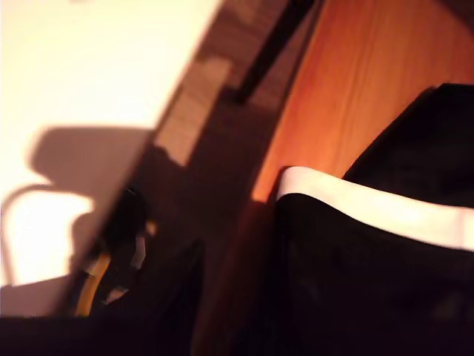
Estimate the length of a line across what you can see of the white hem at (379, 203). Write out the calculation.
Actual span ≈ 2.6 cm
Edge pixels: (374, 226), (383, 191)
Apparent span = √((383 − 374)² + (226 − 191)²) = 36 px
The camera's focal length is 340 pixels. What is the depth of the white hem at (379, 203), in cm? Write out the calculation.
Depth = focal length × actual span ÷ apparent span = 340 × 2.6 ÷ 36 = 24.6 cm
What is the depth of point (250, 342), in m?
0.199
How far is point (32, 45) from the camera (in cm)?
19.9
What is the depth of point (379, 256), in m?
0.218
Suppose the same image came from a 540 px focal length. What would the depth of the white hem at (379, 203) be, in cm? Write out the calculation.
Depth = focal length × actual span ÷ apparent span = 540 × 2.6 ÷ 36 = 39.0 cm
